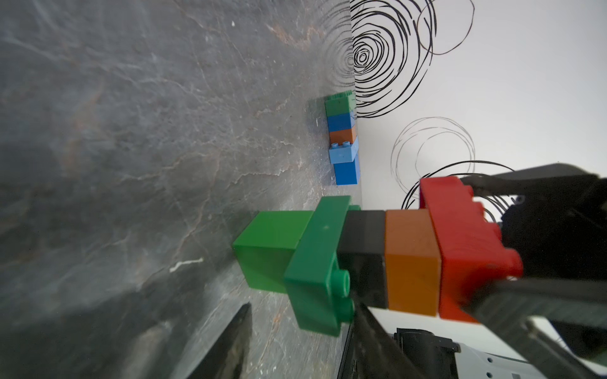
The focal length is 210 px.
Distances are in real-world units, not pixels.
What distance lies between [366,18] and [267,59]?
0.560 meters

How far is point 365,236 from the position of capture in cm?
9.4

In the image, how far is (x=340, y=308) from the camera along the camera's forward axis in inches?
3.41

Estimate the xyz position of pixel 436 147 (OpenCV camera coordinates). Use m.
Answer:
(0.351, -0.107, 0.552)

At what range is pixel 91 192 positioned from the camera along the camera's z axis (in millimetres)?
62

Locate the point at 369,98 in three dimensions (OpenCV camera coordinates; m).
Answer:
(0.190, -0.244, 0.590)

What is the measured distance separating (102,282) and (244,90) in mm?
109

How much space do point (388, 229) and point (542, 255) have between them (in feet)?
0.349

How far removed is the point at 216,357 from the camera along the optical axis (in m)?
0.064

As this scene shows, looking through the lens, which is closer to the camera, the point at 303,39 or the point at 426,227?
the point at 426,227

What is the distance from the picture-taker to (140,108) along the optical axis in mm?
75

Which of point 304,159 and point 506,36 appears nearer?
point 304,159

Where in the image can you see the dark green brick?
(315, 262)

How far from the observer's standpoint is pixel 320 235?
0.333 ft

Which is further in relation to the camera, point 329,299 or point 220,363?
point 329,299

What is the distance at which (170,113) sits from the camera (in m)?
0.085

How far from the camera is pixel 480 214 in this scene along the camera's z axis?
0.295ft

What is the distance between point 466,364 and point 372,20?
0.696m
